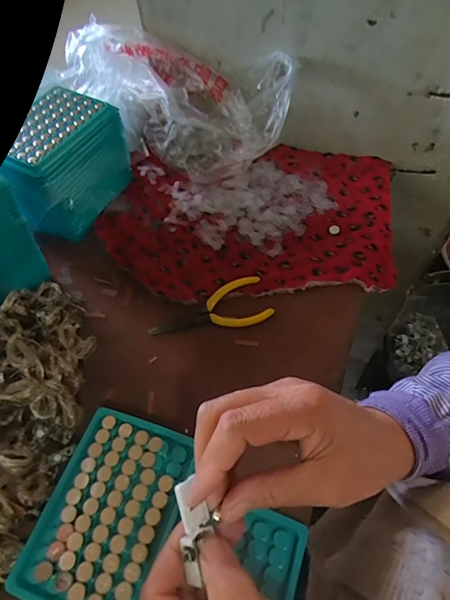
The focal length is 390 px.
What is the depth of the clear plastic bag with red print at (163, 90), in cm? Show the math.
Opposite edges: (60, 79), (285, 121)
Physical size parallel to the image plane ≈ 29.3 cm
Size in the image = sqrt((285 - 60)^2 + (121 - 79)^2) = 229 px
Depth = focal length * physical size / size in the image = 390 * 29.3 / 229 = 49.9 cm
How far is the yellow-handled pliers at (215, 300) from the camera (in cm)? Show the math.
Opposite edges: (148, 334), (259, 282)
Physical size parallel to the image plane ≈ 12.4 cm
Size in the image = sqrt((259 - 148)^2 + (334 - 282)^2) = 123 px
Depth = focal length * physical size / size in the image = 390 * 12.4 / 123 = 39.3 cm
